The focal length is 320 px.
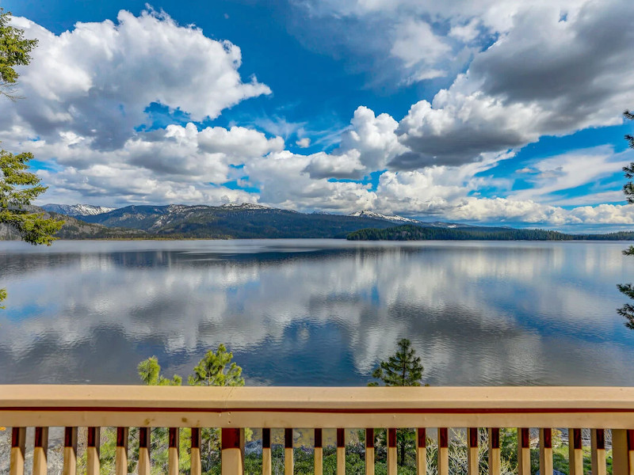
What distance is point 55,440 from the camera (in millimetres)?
15656

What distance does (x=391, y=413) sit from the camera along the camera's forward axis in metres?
2.01

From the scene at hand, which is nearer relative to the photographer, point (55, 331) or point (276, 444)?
point (276, 444)

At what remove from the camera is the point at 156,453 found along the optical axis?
10.9m

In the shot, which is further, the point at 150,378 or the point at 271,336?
the point at 271,336

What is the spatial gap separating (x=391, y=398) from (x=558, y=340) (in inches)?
1482

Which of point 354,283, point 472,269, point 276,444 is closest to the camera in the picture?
point 276,444

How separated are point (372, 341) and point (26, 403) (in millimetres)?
30490

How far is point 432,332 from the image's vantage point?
3241 centimetres

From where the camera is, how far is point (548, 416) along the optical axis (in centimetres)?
199

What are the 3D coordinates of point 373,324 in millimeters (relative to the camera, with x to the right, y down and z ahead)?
(6336, 9704, 35438)

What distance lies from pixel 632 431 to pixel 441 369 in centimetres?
2533

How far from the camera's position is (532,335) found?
31.8 m

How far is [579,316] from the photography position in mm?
38031

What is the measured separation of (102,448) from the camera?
10.2 meters

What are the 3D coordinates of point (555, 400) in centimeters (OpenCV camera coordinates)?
(147, 101, 195)

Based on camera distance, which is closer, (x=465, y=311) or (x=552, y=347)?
(x=552, y=347)

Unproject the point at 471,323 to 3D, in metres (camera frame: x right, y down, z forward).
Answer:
(17.27, 9.63, 35.50)

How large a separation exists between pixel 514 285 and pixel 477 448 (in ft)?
217

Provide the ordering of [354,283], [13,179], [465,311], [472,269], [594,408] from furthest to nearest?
1. [472,269]
2. [354,283]
3. [465,311]
4. [13,179]
5. [594,408]

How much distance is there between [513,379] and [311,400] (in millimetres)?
26924

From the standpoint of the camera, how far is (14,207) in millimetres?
11672

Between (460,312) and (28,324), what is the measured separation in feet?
163
